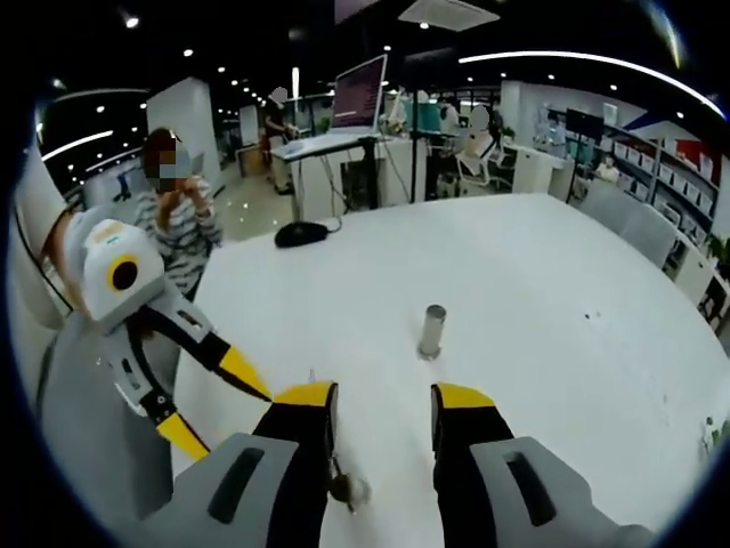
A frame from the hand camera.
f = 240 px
Determine whether pixel column 497, row 333 is positioned farther from the camera than pixel column 454, row 168. Return a boolean. Answer: false
Give an estimate of the distance between pixel column 497, row 333 and pixel column 254, row 235. Answer: 2.42 m
Distance from camera: which is greater, pixel column 222, row 123 or pixel column 254, row 235? Answer: pixel column 222, row 123
I want to know how far pixel column 454, row 168 is from pixel column 256, row 218. Answer: 2.26 m
From where this photo was taken, how far away is pixel column 546, row 405? Answer: 0.18 m
Please report the distance between the lens and pixel column 407, row 293. Answer: 0.34 m
